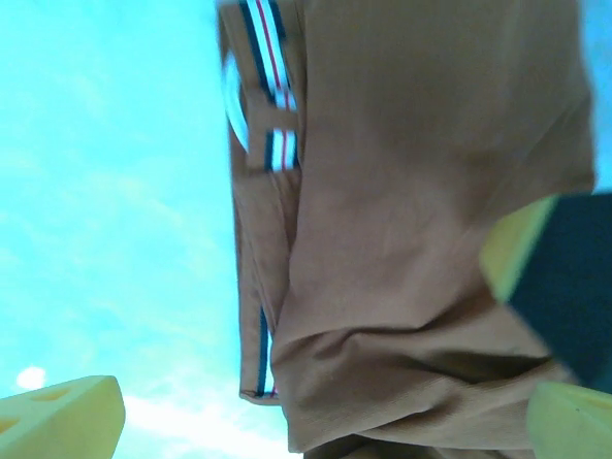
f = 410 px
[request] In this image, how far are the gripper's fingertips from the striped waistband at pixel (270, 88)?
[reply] About 19.1 cm.
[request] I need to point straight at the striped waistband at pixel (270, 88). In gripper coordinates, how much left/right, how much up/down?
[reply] Left: 3.2 cm and up: 5.4 cm.
